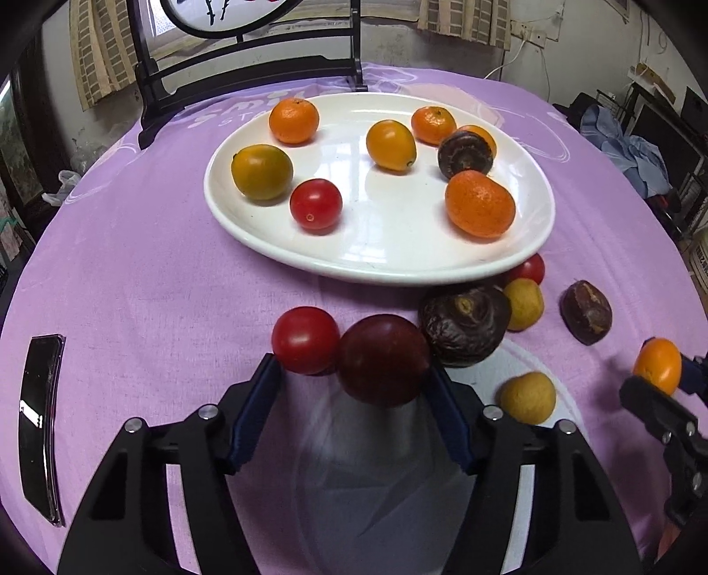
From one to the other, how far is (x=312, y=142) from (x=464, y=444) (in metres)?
0.248

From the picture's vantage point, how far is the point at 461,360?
10.9 cm

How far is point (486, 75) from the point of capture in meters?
0.721

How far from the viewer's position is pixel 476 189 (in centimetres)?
13.0

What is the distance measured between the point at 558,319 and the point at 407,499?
0.435 feet

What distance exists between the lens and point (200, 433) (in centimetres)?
6.2

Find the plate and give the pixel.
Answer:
(248, 230)

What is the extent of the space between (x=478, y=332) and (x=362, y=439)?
68mm

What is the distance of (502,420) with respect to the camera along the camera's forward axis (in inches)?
2.64

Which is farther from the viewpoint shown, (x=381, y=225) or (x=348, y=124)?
(x=348, y=124)

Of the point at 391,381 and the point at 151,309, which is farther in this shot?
the point at 151,309

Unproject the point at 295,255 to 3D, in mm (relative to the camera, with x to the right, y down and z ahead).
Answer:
(-22, -15, 109)

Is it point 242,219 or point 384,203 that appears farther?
point 384,203

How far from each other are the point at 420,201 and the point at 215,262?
0.458ft

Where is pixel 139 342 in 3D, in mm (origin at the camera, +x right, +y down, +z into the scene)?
(-125, 30, 125)

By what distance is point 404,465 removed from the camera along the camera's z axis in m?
0.097

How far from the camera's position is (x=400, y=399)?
3.79 inches

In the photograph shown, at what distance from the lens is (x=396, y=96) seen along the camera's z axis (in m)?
0.236

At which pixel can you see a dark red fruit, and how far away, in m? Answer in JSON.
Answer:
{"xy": [383, 361], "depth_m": 0.091}
